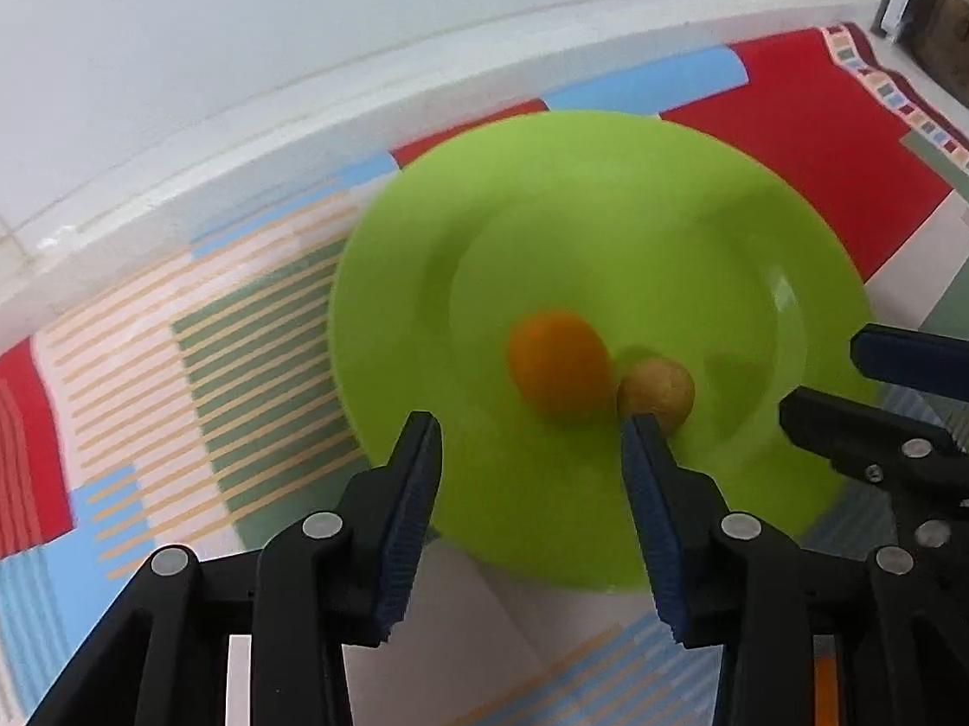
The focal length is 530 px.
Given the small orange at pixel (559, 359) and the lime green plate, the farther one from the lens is the lime green plate.
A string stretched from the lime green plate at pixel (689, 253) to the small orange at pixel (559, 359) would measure 90 mm.
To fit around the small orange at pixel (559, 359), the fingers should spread 33 mm.
